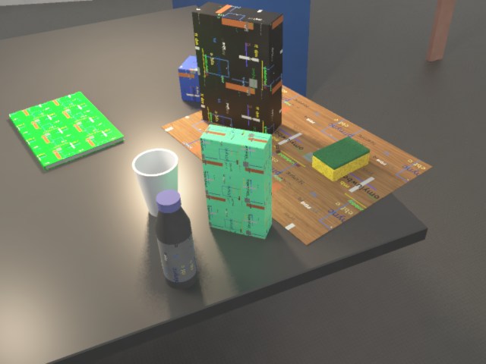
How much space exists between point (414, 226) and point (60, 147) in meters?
0.655

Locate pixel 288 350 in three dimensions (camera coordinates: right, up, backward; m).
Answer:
(0.125, -0.466, -1.390)

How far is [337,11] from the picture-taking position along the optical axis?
132.39 inches

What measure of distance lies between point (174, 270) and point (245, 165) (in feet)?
0.558

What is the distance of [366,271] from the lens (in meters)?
1.602

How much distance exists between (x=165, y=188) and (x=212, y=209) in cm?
7.9

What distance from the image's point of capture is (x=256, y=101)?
3.090 feet

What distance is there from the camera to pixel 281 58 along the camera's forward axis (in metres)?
0.922

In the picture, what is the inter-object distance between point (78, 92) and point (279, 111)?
0.469 m

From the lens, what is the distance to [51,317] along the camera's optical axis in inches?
26.25

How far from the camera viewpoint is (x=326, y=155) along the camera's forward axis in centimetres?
87.1

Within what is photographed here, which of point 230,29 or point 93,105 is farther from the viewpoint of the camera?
point 93,105

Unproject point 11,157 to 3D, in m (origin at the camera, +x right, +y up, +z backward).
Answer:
(-0.440, 0.047, -0.960)

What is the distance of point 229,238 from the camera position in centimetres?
76.9

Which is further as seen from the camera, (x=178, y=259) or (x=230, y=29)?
(x=230, y=29)

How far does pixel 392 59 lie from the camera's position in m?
2.774

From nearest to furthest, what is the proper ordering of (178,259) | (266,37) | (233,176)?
(178,259), (233,176), (266,37)
